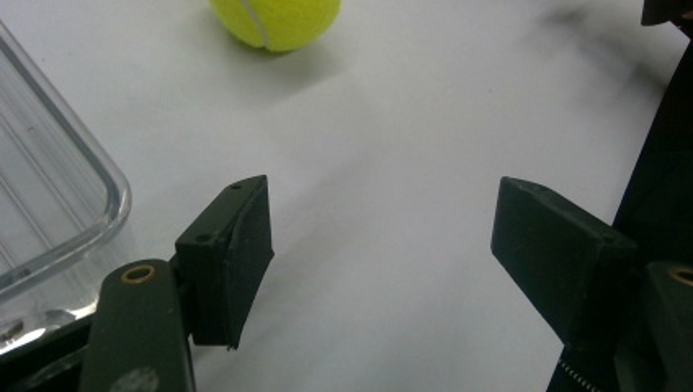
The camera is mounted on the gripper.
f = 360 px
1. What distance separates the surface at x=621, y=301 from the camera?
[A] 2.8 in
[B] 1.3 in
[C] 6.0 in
A
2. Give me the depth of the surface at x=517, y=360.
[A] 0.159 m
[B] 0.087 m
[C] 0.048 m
A
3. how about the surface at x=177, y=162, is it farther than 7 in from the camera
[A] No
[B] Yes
A
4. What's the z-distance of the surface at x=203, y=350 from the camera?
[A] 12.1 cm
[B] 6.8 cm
A
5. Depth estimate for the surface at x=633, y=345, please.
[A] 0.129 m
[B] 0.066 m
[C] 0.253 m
B
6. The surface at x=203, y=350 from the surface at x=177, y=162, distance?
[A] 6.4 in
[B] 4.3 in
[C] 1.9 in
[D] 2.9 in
D
